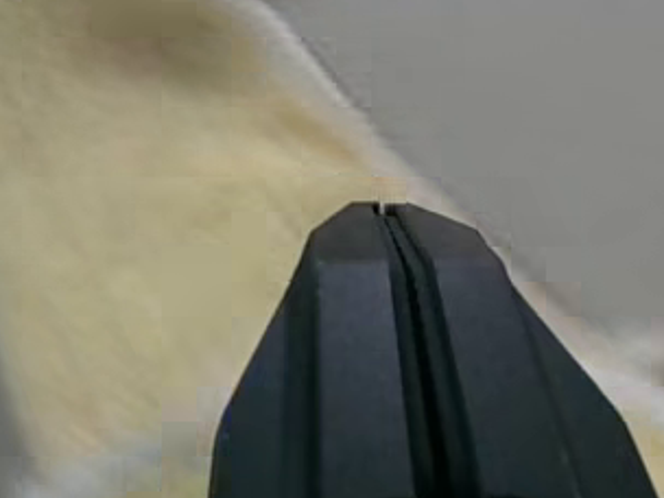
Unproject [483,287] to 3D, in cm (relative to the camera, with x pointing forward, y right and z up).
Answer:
(7.6, 1.3, -0.3)

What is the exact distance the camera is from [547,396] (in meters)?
0.07

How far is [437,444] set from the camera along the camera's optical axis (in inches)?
2.59

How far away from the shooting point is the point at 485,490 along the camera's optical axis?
0.06m

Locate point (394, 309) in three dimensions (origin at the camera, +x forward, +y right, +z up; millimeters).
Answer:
(73, 5, -5)

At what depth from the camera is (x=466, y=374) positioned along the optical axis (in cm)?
6.8

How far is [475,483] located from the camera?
2.46 inches

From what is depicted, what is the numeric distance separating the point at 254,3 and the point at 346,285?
23.0 centimetres

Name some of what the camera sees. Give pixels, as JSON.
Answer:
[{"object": "towel", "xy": [151, 186]}]

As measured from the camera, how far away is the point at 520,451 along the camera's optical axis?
64 mm

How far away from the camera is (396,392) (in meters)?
0.07

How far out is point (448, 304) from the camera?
0.240ft
